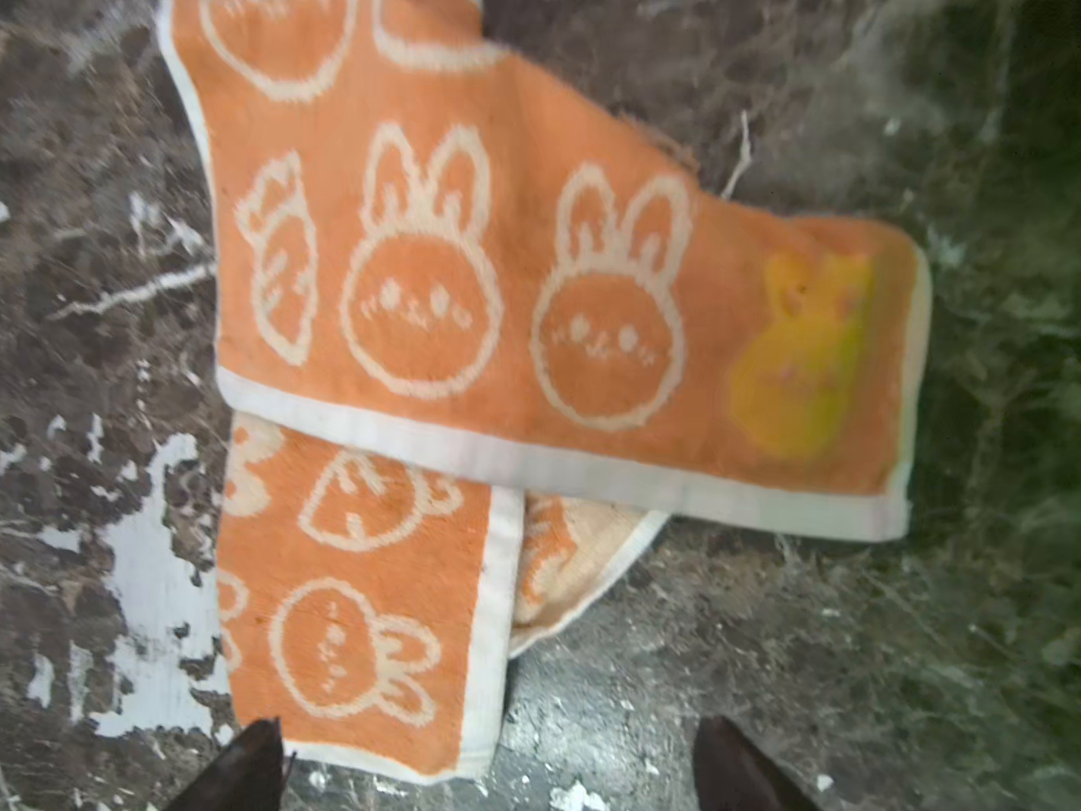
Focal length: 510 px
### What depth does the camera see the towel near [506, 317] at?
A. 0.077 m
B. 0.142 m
B

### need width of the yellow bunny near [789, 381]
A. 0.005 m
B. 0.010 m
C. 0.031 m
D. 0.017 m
C

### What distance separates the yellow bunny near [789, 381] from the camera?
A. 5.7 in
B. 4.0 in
A

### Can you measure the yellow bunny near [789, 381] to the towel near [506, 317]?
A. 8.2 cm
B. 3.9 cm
A

